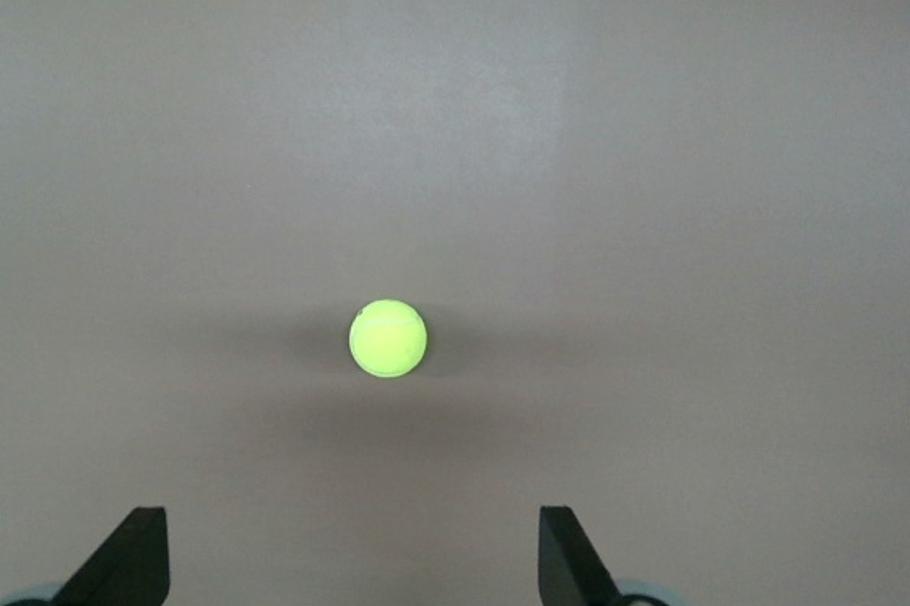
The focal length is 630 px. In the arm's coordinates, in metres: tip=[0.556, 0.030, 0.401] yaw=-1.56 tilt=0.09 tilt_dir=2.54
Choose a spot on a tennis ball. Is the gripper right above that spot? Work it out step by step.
Tennis ball: at (387, 330)
Going straight down, the gripper lands at: (406, 279)
Error right in the picture ~ -0.009 m
Error up in the picture ~ -0.018 m
Picture right, in the arm's axes = (cos(yaw), sin(yaw)) = (cos(-1.56), sin(-1.56)) = (0.011, -1.000)
Picture up, in the arm's axes = (-sin(yaw), cos(yaw)) = (1.000, 0.011)
Move = error right * picture right + error up * picture up = -0.009 * (0.011, -1.000) + (-0.018) * (1.000, 0.011) = (-0.018, 0.009) m
Target = tip + move = (0.556, 0.030) + (-0.018, 0.009) = (0.538, 0.039) m
Length of the move = sqrt((-0.018)**2 + 0.009**2) = 0.02012 m
Lined up (within 0.02 m)? 0.02012 >= 0.02, so no
